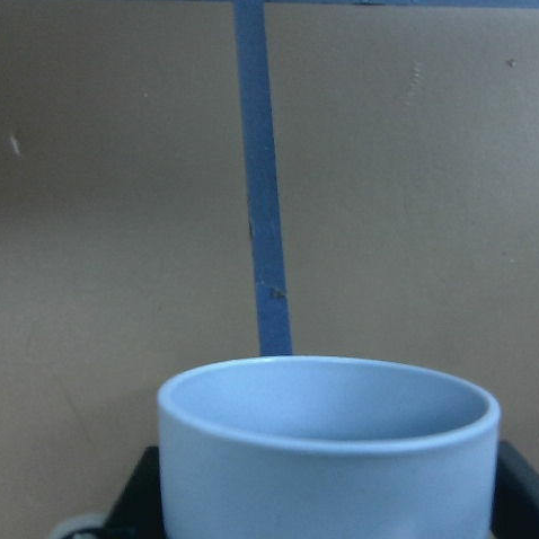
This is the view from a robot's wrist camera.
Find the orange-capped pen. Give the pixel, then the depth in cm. I don't see the orange-capped pen anywhere in the frame.
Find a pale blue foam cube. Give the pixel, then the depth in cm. There isn't a pale blue foam cube in this view.
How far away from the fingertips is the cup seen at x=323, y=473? 6.7 centimeters.
